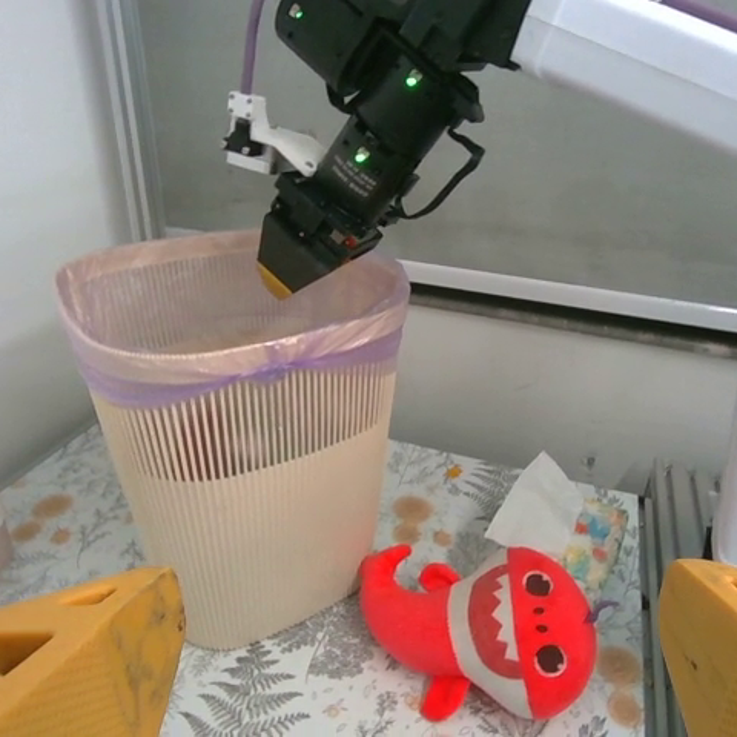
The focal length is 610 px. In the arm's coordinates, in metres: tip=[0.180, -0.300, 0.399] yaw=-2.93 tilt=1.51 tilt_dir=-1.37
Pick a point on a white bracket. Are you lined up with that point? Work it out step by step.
White bracket: pixel (289, 152)
Spot straight below the gripper: below the image
Gap right in the image ≈ -0.086 m
Gap up in the image ≈ 0.373 m
Image right, in the arm's axes = (cos(yaw), sin(yaw)) = (cos(-2.93), sin(-2.93)) = (-0.978, -0.210)
Image up, in the arm's axes = (-sin(yaw), cos(yaw)) = (0.210, -0.978)
Move = gap right × image right + gap up × image up = -0.086 × (-0.978, -0.210) + 0.373 × (0.210, -0.978) = (0.162, -0.347) m
Goal = tip + move = (0.180, -0.300) + (0.162, -0.347) = (0.342, -0.647) m
Length of the move = √(0.162² + (-0.347)²) = 0.383 m
Lined up (within 0.02 m)? 0.383 ≥ 0.02, so no
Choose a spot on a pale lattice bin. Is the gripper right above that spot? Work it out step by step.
Pale lattice bin: pixel (241, 403)
Spot straight below the gripper: below the image
Gap right in the image ≈ -0.108 m
Gap up in the image ≈ 0.272 m
Image right, in the arm's axes = (cos(yaw), sin(yaw)) = (cos(-2.93), sin(-2.93)) = (-0.978, -0.210)
Image up, in the arm's axes = (-sin(yaw), cos(yaw)) = (0.210, -0.978)
Move = gap right × image right + gap up × image up = -0.108 × (-0.978, -0.210) + 0.272 × (0.210, -0.978) = (0.163, -0.243) m
Goal = tip + move = (0.180, -0.300) + (0.163, -0.243) = (0.343, -0.543) m
Length of the move = √(0.163² + (-0.243)²) = 0.293 m
Lined up (within 0.02 m)? 0.293 ≥ 0.02, so no
